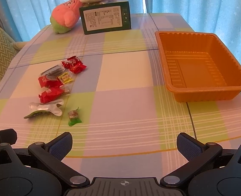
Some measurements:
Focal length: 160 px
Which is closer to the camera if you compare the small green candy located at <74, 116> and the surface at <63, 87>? Pretty sure it's the small green candy located at <74, 116>.
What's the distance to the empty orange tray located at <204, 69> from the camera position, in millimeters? It's about 421 millimeters away.
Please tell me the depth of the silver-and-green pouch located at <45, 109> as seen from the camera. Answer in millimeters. Around 351 millimeters.
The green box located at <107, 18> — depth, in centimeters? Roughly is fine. Depth: 60 centimeters.
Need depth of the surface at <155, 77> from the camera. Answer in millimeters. About 420 millimeters from the camera.
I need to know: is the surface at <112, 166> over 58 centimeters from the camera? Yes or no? no
